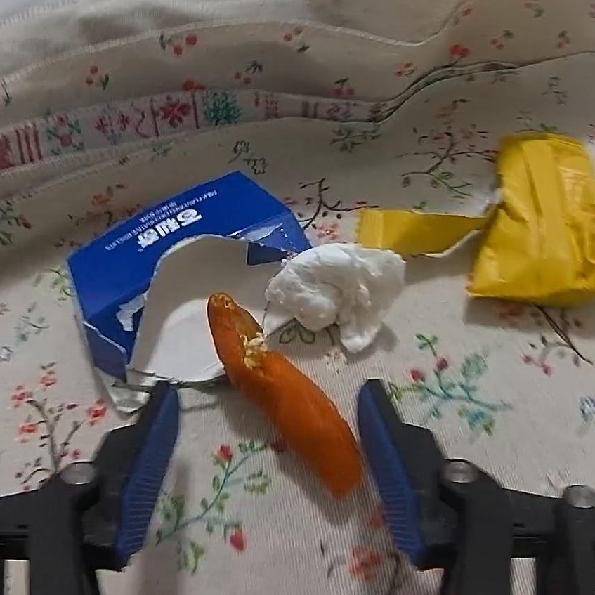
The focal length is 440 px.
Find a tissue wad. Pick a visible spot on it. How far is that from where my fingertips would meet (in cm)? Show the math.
Where the fingertips would meet: at (272, 400), depth ≈ 12.9 cm
Tissue wad: at (331, 293), depth ≈ 14.7 cm
Ahead = object depth - fingertip depth = 14.7 - 12.9 = 1.8 cm
Right of the fingertips ≈ 2.0 cm
Down from the fingertips ≈ -3.2 cm
Straight-line distance = √(ahead² + right² + down²) = √(1.8² + 2.0² + (-3.2)²) = 4.2 cm
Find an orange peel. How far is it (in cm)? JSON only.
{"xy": [289, 419], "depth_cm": 12.3}
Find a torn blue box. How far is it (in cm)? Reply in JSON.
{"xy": [155, 244], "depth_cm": 16.6}
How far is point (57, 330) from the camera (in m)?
0.187
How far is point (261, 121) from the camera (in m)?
0.212
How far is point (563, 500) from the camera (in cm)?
6.4
